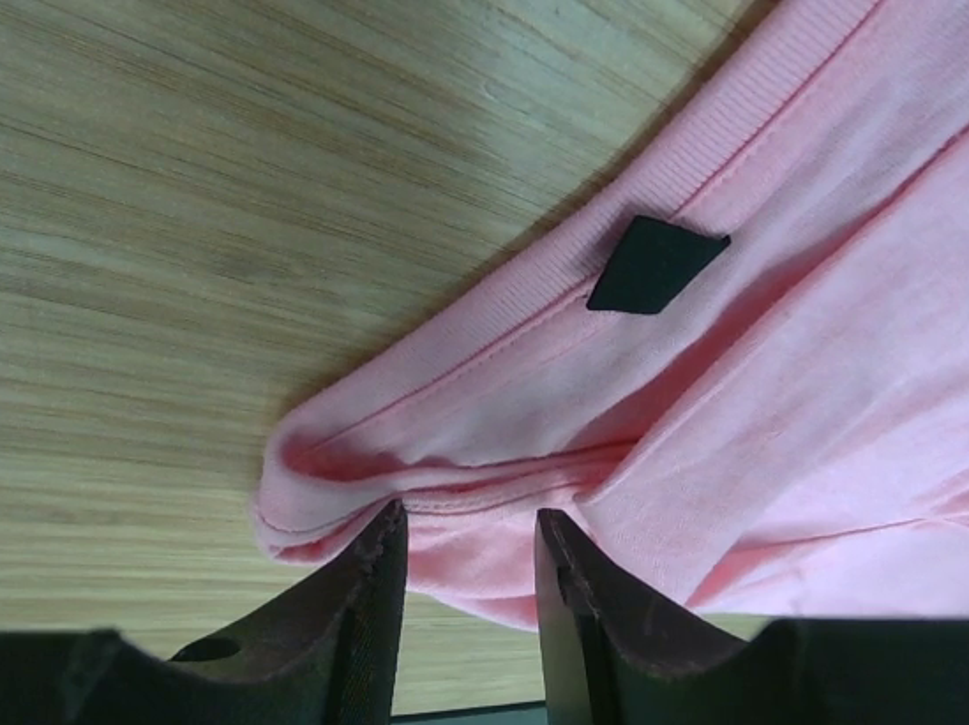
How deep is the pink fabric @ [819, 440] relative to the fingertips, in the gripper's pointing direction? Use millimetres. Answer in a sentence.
Looking down the gripper's axis, the fingertips are behind the pink fabric @ [819, 440] by 12 millimetres.
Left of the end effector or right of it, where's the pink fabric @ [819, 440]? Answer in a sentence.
The side of the gripper that the pink fabric @ [819, 440] is on is the right.
